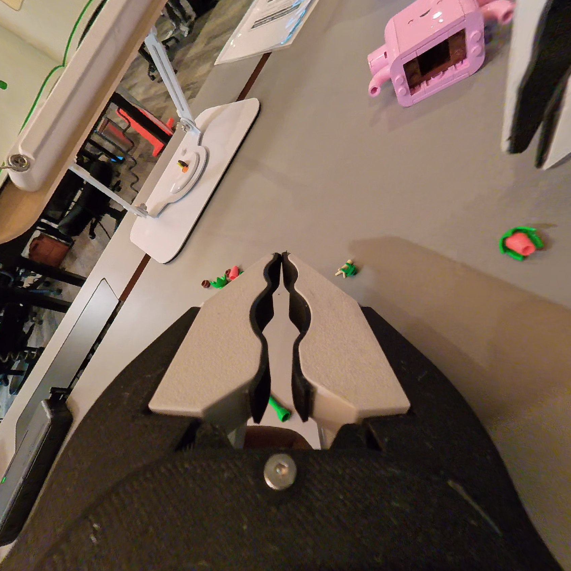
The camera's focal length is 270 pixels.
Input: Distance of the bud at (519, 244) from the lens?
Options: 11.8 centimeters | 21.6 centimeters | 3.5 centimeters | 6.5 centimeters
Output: 11.8 centimeters
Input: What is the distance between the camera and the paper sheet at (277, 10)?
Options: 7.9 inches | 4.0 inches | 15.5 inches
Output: 15.5 inches
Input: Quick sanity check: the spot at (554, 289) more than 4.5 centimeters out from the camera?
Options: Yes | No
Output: Yes
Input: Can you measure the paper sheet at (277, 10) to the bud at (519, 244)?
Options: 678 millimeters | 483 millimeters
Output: 483 millimeters
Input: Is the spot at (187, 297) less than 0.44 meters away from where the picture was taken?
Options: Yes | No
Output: Yes
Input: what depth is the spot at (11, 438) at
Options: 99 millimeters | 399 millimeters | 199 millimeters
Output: 399 millimeters
